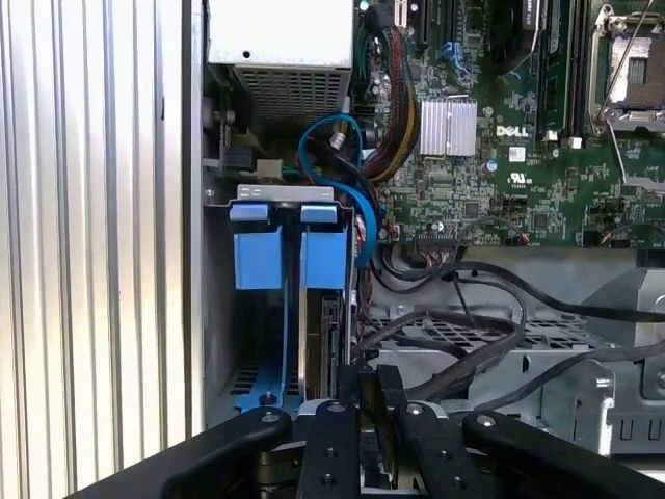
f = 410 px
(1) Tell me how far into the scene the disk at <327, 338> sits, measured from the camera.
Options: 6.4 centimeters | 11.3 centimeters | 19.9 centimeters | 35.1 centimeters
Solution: 19.9 centimeters
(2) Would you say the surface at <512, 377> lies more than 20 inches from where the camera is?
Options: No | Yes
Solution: No
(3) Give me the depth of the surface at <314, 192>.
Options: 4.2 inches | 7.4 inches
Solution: 7.4 inches
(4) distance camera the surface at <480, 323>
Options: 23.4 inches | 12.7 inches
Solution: 12.7 inches
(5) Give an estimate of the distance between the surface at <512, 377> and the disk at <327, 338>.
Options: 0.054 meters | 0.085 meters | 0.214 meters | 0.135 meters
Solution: 0.135 meters
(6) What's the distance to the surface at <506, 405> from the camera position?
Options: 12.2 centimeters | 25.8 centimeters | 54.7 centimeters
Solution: 25.8 centimeters
